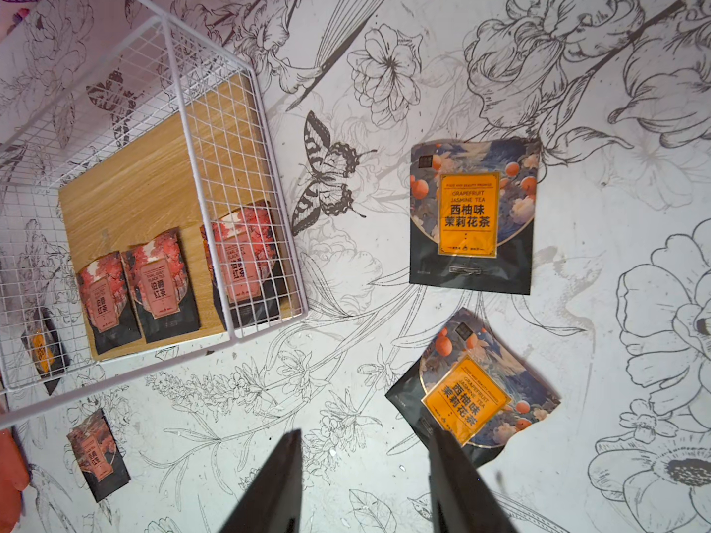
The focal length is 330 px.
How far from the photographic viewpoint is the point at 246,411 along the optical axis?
31.7 centimetres

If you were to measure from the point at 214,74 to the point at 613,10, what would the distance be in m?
0.291

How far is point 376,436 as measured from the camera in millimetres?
261

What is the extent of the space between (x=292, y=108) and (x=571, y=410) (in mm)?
279

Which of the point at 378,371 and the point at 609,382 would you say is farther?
the point at 378,371

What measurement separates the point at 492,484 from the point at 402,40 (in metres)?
0.290

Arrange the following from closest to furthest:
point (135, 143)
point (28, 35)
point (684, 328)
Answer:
point (684, 328)
point (135, 143)
point (28, 35)

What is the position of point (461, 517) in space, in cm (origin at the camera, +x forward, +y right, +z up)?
(6.8, 2.2, -4.8)

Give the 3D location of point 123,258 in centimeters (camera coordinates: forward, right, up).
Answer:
(34.6, -23.5, 0.8)

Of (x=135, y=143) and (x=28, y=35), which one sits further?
(x=28, y=35)

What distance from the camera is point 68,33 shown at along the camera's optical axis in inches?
15.03

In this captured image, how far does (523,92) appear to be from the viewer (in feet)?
0.649

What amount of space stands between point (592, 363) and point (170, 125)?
37.2 centimetres

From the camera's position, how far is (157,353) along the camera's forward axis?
361 mm

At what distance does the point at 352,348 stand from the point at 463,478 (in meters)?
0.192

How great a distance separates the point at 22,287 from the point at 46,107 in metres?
0.236

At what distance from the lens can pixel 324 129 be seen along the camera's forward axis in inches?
10.11

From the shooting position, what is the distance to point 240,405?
12.56 inches

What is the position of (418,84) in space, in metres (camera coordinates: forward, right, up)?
(0.224, 0.043, 0.115)

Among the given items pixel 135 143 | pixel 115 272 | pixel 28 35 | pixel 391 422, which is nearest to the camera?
pixel 391 422

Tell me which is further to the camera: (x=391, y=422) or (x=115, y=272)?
(x=115, y=272)

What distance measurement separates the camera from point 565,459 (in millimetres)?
206

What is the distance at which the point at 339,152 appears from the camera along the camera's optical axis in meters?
0.253
